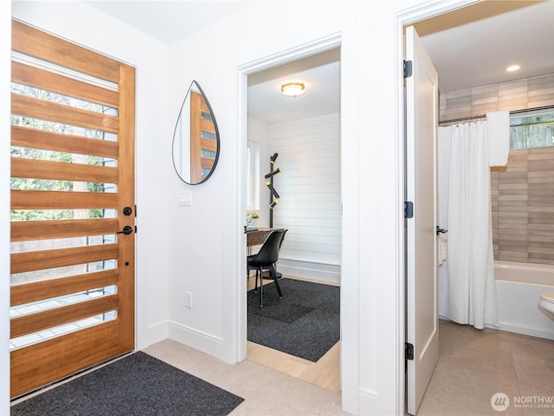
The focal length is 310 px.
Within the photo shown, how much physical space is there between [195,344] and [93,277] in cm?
91

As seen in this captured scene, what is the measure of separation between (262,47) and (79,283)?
197cm

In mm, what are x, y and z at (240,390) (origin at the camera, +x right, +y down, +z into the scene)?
(-220, 1106, 1892)

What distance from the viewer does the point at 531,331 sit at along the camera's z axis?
2.72 meters

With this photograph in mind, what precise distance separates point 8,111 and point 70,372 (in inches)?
69.5

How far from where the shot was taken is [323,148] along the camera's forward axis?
4.77 m

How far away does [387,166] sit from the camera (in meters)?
1.62

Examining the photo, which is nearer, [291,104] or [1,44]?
[1,44]

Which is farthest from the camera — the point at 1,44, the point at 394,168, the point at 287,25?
the point at 287,25

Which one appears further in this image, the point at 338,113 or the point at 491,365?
the point at 338,113

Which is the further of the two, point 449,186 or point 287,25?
point 449,186

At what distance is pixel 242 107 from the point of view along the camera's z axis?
2.23m

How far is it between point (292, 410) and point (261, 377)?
376 millimetres

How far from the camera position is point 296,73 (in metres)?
3.24

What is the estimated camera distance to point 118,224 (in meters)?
2.23

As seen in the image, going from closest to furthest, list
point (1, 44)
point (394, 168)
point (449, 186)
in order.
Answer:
point (1, 44), point (394, 168), point (449, 186)

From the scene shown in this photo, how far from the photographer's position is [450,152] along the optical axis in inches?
122

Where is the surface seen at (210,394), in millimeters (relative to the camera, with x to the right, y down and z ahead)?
(-393, 1100, 1839)

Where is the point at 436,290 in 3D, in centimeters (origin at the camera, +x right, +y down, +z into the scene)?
(112, 58, 223)

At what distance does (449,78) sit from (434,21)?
3.86 ft

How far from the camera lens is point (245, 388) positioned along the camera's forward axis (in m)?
1.91

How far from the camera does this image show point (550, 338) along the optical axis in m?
2.63

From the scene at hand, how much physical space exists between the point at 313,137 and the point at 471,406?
382 cm
